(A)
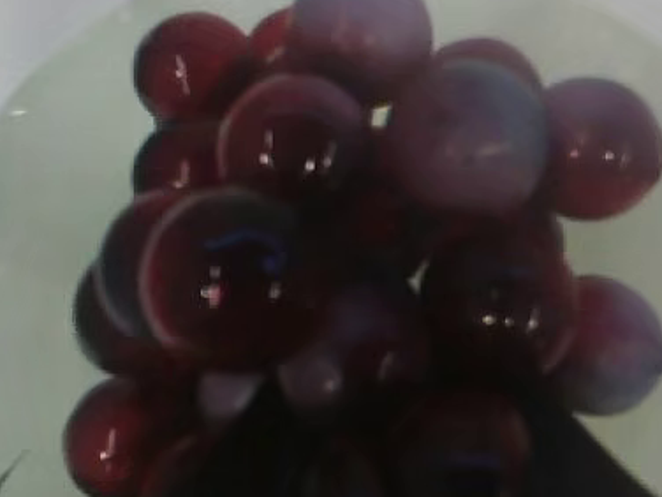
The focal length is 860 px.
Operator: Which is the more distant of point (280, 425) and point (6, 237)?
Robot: Point (6, 237)
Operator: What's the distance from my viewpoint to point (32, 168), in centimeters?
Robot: Roughly 28.0 cm
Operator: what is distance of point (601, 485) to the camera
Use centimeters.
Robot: Roughly 8.2 cm
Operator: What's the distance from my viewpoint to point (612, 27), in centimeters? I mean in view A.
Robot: Roughly 29.6 cm
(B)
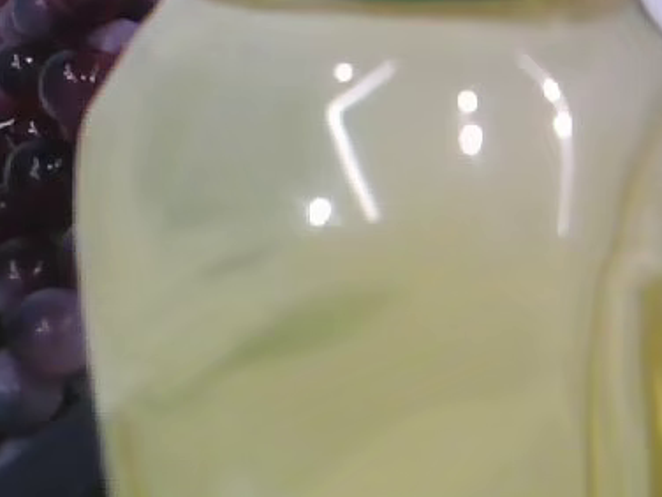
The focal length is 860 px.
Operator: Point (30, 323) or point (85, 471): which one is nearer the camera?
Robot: Point (85, 471)
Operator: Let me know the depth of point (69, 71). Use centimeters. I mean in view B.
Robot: Roughly 20.1 cm
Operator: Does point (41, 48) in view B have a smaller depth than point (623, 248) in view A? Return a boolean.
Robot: True
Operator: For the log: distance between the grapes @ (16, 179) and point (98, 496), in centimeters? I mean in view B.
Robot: Roughly 13.8 cm
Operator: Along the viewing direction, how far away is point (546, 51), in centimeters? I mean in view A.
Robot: Roughly 29.5 cm
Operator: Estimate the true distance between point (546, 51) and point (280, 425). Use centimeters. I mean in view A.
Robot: Roughly 23.3 cm
